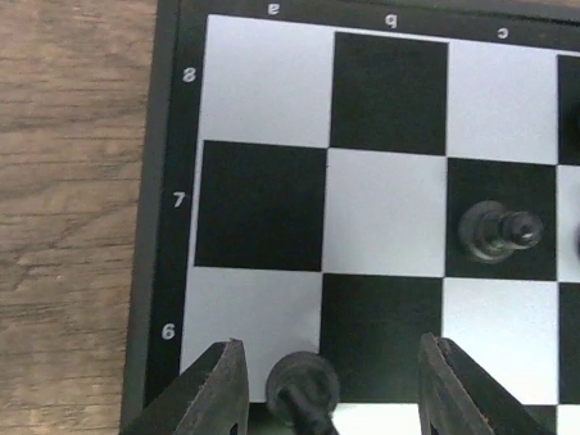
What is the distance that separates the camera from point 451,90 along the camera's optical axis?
131mm

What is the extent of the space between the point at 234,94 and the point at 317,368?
70mm

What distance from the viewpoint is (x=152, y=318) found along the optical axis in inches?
4.93

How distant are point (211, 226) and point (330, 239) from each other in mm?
30

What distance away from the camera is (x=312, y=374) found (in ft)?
0.384

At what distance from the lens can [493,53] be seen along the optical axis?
13.2 cm

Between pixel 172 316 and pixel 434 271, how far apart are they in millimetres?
66

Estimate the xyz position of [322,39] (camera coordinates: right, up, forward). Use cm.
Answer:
(0.9, 4.7, 13.0)

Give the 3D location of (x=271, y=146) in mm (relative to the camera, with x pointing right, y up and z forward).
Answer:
(-5, 18, 128)

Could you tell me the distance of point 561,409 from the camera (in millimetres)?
128

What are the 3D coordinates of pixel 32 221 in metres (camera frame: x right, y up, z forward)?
(-0.069, -0.001, 0.141)

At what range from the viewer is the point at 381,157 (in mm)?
129

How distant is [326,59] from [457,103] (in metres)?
0.037

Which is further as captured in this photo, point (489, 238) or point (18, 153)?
point (18, 153)

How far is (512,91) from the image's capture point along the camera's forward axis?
0.132 meters

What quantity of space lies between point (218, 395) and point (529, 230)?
7.3cm

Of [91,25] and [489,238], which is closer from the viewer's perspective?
[489,238]

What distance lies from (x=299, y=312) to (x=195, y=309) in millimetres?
25

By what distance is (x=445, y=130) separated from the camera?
0.428 ft

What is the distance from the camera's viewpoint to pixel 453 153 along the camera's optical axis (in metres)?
0.130
